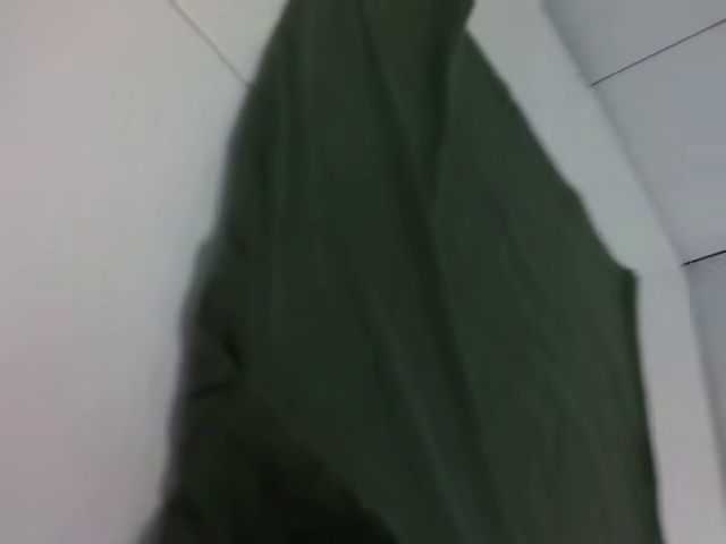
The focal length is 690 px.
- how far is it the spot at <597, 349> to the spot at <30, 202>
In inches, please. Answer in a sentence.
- The distance is about 19.1 inches.
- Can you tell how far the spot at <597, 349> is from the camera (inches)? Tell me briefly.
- Close to 22.6 inches.
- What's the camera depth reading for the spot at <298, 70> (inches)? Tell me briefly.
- 12.9 inches.
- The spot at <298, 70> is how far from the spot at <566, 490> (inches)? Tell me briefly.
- About 11.7 inches, straight-line.
